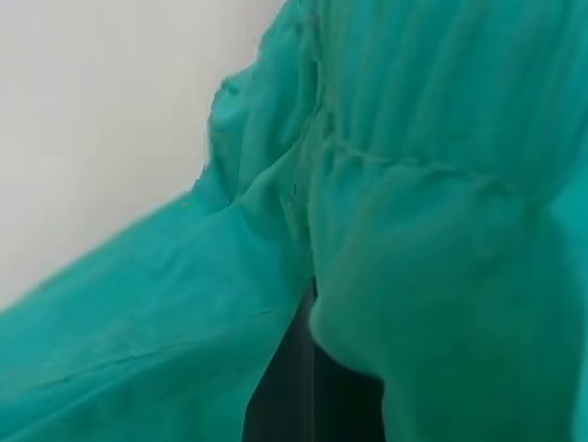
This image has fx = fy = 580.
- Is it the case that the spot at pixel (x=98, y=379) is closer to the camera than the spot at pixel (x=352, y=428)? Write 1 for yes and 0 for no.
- 0
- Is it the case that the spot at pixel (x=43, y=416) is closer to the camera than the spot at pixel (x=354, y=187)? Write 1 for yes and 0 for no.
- 0
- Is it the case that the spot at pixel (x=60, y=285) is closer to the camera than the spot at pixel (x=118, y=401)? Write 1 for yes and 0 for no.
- 0
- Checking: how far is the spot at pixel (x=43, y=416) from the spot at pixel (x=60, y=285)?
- Around 30 millimetres
